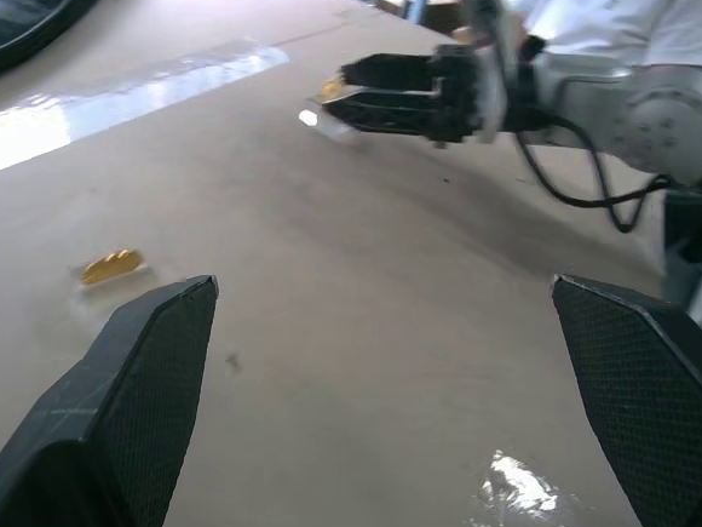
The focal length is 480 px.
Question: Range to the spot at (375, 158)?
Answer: 0.346 m

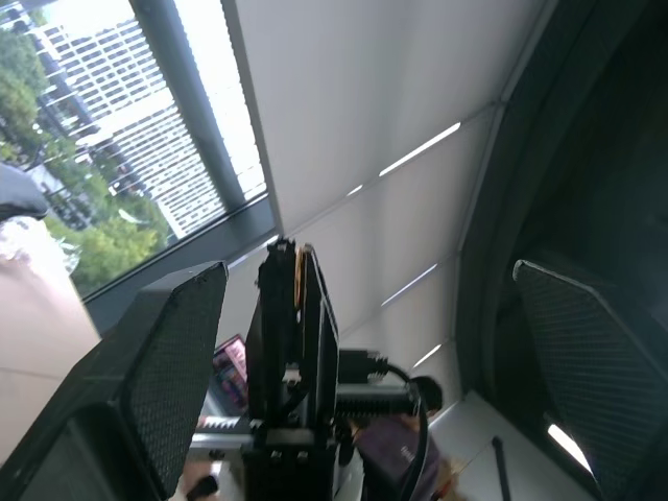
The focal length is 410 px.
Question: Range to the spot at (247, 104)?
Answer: 1.193 m

